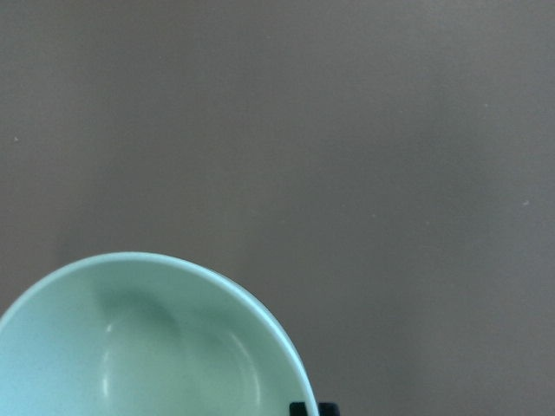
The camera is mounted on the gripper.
the camera and the surface at <385, 300> less than 12 cm apart?

nope

Estimate how far from the lens the surface at <456, 386> is. (Unit: centimeters)

21.2 cm

How far is the surface at <176, 393> located from the surface at <385, 300> in centimeters?

11.9 cm

